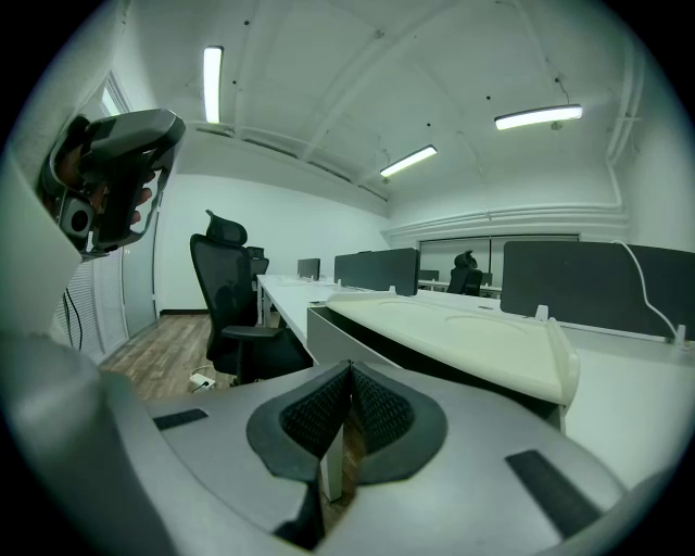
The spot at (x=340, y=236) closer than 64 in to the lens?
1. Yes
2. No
2. No
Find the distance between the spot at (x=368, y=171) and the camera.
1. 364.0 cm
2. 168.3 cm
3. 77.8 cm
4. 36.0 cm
1. 364.0 cm
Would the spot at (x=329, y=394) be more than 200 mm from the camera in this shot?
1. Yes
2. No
2. No
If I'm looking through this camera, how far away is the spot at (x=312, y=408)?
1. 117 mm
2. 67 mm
2. 67 mm
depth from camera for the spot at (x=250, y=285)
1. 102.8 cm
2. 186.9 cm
1. 102.8 cm
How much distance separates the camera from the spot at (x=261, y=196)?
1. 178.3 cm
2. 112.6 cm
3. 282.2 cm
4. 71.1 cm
3. 282.2 cm
